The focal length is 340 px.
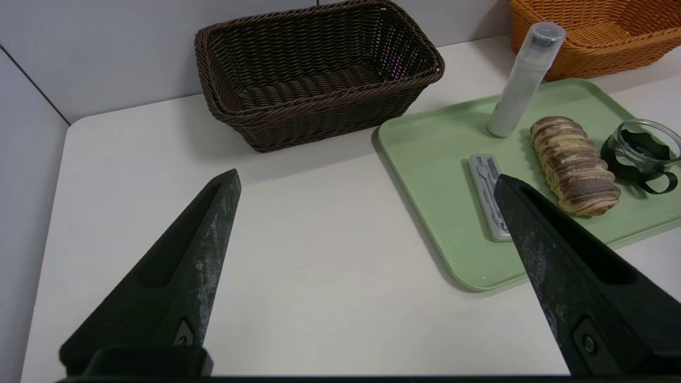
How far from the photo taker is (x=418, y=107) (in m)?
0.530

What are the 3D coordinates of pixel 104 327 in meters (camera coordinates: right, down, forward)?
(-0.045, 0.025, 0.064)

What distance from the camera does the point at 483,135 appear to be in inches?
19.24

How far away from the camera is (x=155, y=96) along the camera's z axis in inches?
20.64

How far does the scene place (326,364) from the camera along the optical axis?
31.9 cm

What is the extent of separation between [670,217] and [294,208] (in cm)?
45.7

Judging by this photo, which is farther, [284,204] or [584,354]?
[284,204]

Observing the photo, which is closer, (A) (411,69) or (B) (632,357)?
(B) (632,357)

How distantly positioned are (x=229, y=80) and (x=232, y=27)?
0.071m

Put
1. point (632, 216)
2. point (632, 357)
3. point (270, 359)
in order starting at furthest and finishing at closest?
point (632, 216), point (270, 359), point (632, 357)

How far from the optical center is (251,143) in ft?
1.482

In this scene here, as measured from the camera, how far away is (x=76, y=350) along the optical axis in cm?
6.0

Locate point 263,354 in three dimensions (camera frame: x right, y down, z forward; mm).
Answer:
(-72, 152, 323)

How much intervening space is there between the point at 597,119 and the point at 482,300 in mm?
363

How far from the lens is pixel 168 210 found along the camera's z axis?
1.366 feet

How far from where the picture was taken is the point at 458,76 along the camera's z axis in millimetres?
576

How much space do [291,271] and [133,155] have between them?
0.931 feet

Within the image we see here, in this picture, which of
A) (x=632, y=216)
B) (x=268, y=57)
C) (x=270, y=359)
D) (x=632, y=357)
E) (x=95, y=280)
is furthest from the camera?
(x=268, y=57)

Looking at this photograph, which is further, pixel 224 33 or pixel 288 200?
pixel 224 33

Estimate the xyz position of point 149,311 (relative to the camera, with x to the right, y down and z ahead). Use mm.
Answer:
(-38, 23, 67)

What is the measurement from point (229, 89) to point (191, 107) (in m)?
0.083

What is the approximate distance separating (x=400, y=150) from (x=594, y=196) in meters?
0.231

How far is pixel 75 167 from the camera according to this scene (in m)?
0.454
